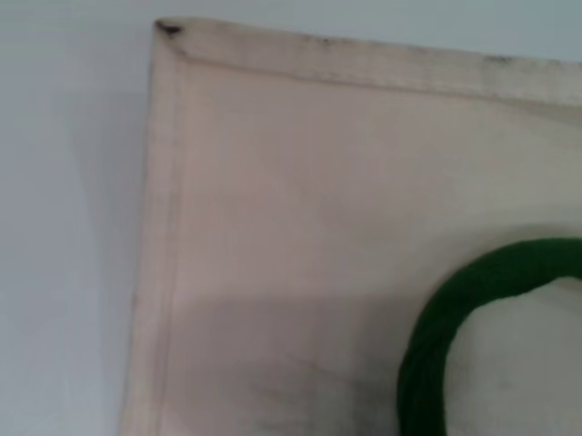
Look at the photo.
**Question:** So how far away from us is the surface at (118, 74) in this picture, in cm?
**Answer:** Estimated at 24.0 cm.

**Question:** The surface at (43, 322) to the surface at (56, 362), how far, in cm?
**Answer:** About 1.6 cm, straight-line.

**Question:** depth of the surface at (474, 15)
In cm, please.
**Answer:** It's 26.7 cm away.

